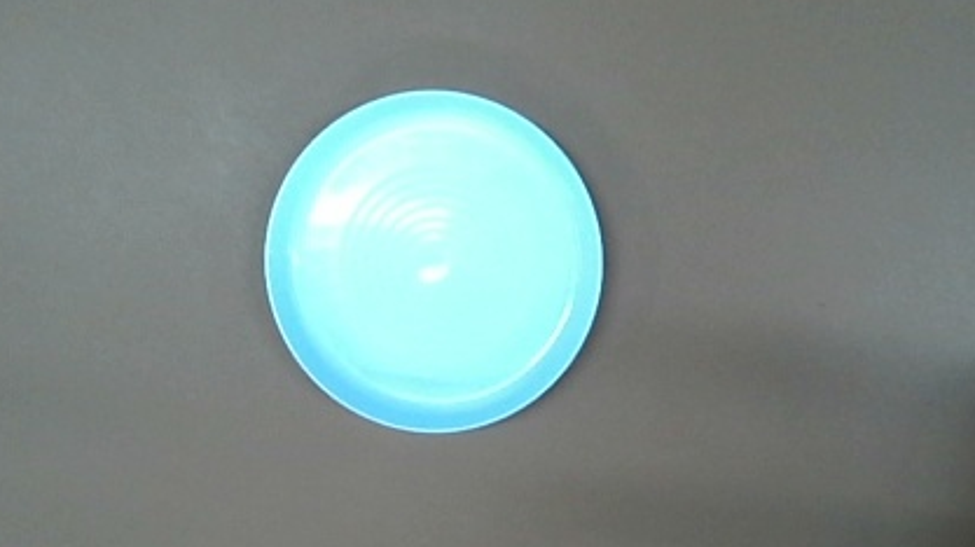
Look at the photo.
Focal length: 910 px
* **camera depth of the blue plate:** 506 mm
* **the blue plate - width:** 185 mm
